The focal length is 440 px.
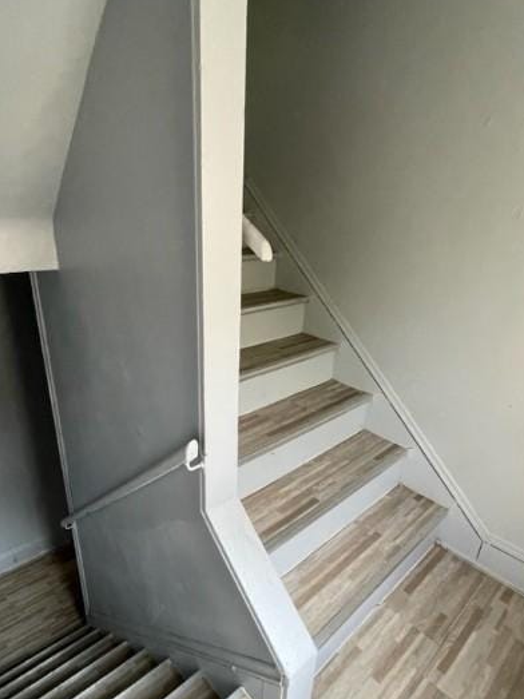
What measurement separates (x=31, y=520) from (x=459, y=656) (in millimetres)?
2960

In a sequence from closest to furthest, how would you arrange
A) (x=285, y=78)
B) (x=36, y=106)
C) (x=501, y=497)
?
1. (x=36, y=106)
2. (x=501, y=497)
3. (x=285, y=78)

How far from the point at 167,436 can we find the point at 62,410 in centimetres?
98

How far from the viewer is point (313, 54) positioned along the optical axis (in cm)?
227

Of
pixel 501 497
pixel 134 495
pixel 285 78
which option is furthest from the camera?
pixel 285 78

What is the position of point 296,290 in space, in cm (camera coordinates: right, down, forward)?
(20, -33, 258)

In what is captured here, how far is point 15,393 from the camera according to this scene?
9.67ft

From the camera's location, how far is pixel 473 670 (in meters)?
1.64

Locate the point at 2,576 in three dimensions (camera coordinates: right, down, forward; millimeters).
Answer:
(-1903, 1669, 3126)

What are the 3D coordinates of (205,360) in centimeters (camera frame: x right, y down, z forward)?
(-15, 3, 113)

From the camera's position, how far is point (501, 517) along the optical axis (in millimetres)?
1981

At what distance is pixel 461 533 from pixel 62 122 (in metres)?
2.36

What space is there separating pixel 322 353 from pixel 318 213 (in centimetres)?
75

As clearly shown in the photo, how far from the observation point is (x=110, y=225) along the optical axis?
1.38m

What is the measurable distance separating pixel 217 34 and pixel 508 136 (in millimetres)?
1299

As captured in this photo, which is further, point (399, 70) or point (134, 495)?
point (399, 70)

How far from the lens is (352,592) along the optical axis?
1.69m

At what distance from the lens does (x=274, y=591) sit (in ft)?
4.28

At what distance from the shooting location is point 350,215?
2.27 meters

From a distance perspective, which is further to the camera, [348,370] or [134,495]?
[348,370]

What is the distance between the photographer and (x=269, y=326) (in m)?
2.45

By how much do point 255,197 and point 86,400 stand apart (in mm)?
1547

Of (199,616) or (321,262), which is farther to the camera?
(321,262)
